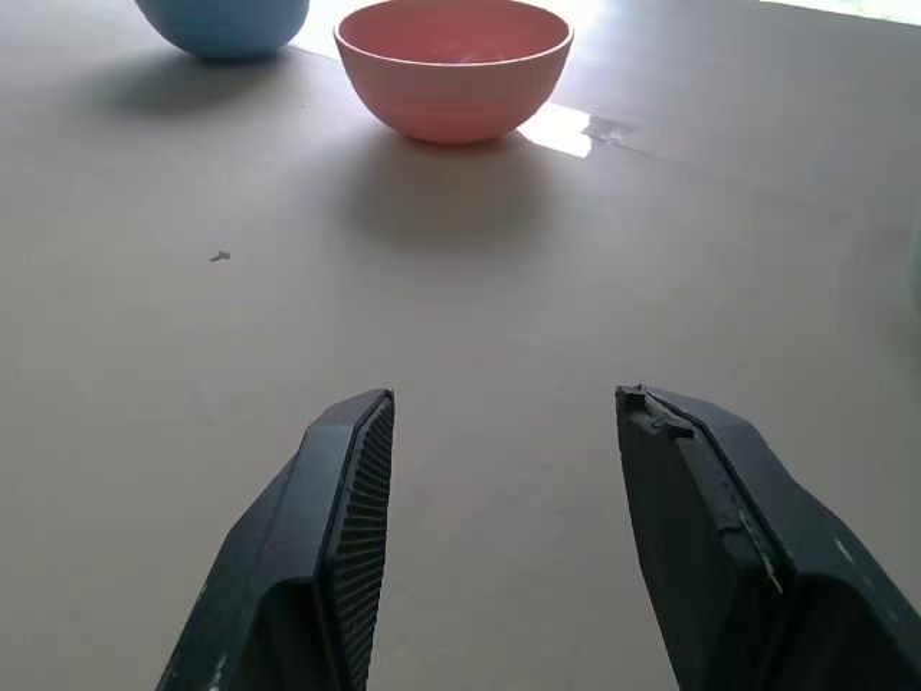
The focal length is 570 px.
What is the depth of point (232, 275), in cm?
23.7
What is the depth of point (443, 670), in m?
0.125
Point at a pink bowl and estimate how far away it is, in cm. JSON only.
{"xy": [449, 71], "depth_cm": 26.3}
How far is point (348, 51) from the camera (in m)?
0.280
